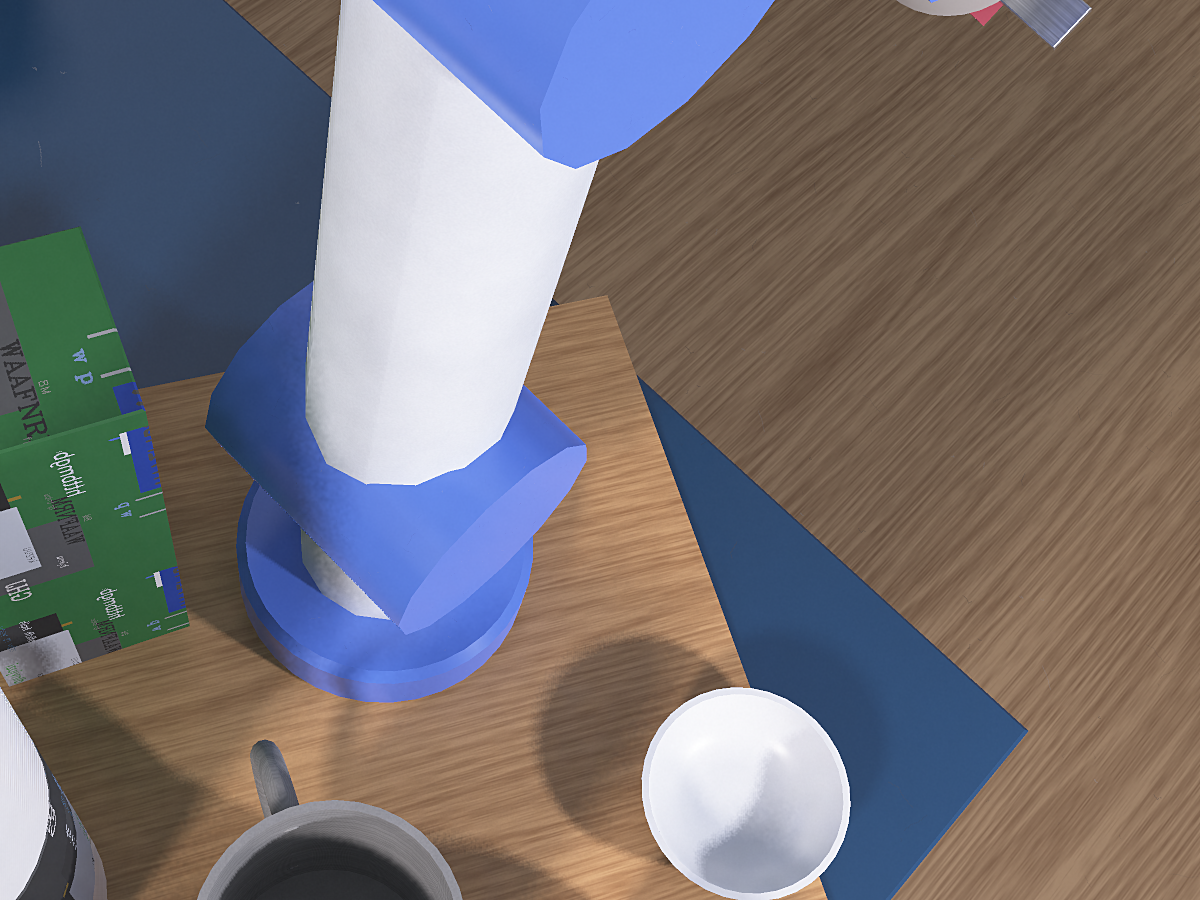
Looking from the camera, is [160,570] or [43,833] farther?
[160,570]

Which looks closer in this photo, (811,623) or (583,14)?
(583,14)

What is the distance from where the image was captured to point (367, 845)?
0.58m

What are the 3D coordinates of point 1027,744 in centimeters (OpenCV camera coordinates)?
(39.6, 27.3, 146.7)

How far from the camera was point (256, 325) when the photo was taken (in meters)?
0.73

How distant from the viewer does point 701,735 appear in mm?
673

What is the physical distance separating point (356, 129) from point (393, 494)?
166 mm

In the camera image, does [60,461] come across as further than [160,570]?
No

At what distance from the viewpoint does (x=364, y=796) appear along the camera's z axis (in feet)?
2.13

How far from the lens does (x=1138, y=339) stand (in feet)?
5.53

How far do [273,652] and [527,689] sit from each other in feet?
0.35

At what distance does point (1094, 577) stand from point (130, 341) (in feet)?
3.61

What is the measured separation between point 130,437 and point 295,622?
0.533 feet

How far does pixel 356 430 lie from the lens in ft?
1.66

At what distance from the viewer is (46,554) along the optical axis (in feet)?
1.79

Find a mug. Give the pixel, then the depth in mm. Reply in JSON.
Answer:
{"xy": [325, 849], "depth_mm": 592}

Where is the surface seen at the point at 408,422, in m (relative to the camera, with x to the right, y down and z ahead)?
(-0.059, -0.009, 0.492)

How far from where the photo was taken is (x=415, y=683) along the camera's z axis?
0.64m
